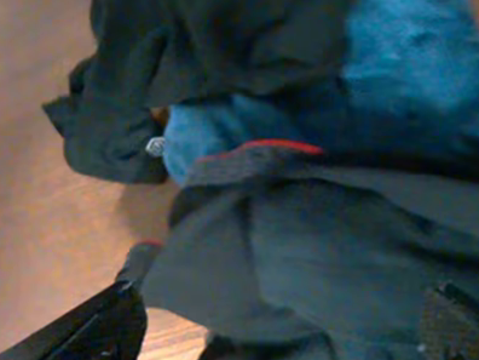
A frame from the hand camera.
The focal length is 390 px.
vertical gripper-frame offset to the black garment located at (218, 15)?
You need 2.0 inches up.
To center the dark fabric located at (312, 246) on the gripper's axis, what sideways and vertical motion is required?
Move the gripper 0.6 inches right and 2.0 inches down.
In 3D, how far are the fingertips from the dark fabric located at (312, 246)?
It's 4.1 inches.
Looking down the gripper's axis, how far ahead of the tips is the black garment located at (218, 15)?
7.4 inches forward.
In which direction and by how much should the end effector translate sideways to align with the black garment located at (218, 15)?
Approximately 1.6 inches left.
